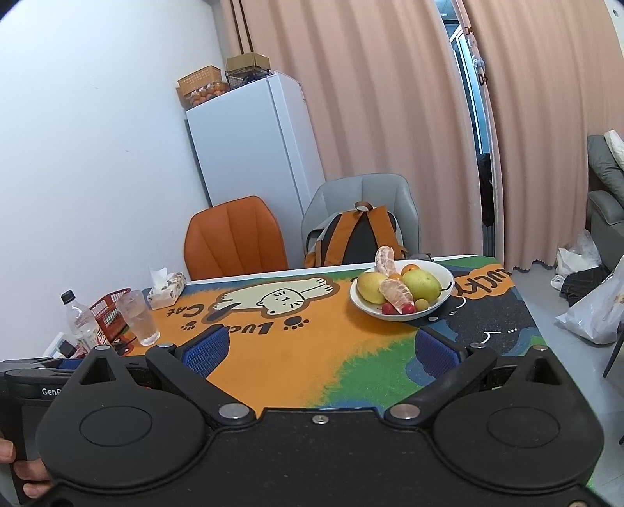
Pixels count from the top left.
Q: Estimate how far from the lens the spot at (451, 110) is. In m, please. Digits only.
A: 1.41
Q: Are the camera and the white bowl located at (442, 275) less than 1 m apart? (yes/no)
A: yes
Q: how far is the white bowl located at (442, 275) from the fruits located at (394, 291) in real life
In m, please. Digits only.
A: 0.12
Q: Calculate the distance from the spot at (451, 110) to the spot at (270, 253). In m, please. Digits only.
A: 1.30
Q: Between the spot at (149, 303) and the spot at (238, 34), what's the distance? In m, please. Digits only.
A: 1.76
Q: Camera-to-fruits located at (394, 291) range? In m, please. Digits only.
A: 0.51
